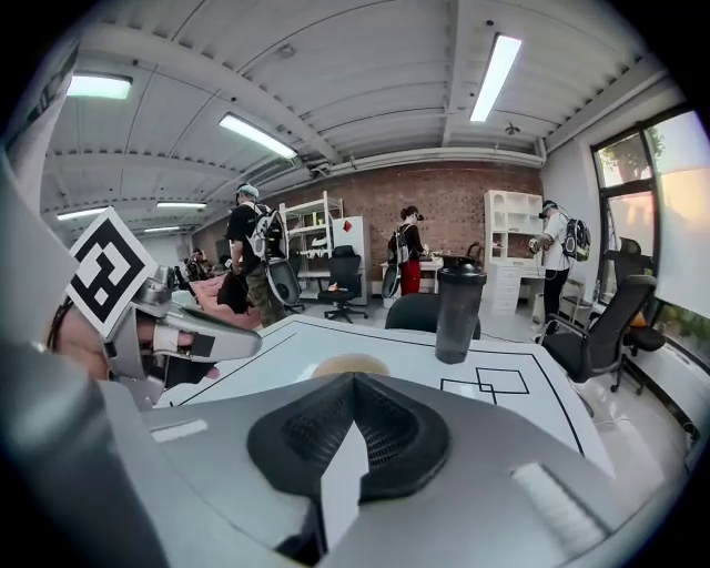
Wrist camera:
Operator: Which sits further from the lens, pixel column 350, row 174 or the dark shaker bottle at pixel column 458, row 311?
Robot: pixel column 350, row 174
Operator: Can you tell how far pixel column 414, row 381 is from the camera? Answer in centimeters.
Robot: 27.9
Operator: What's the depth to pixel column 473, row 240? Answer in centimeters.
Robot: 256.7
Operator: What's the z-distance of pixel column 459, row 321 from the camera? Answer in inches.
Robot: 10.8
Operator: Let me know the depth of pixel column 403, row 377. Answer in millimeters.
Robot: 291
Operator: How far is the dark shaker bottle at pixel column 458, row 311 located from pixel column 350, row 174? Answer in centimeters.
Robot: 362.9
